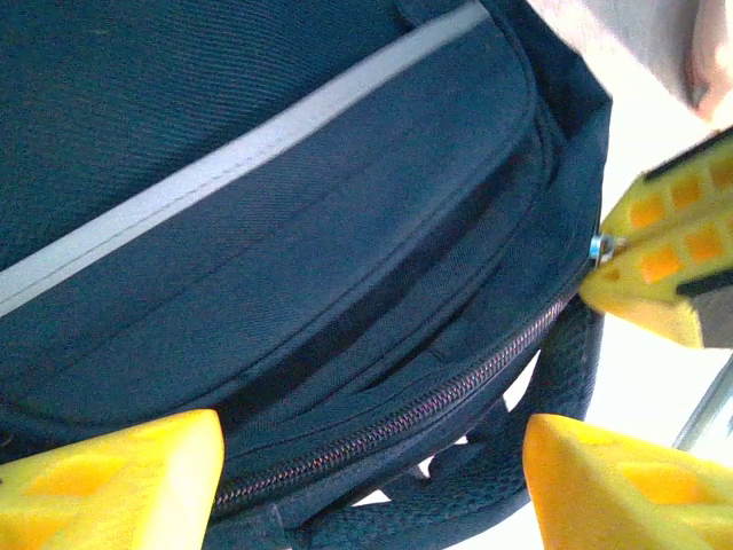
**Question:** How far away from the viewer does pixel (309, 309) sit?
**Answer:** 142mm

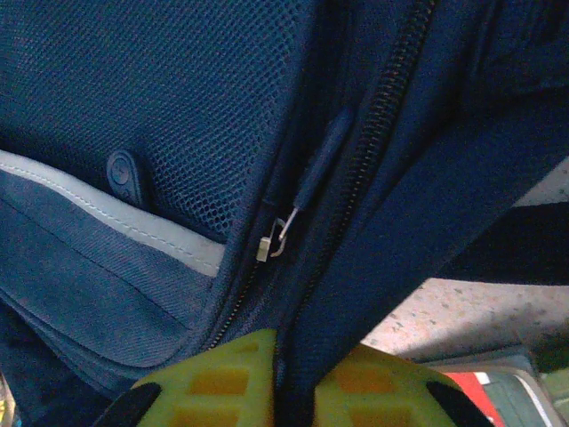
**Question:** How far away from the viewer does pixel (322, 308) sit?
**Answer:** 72mm

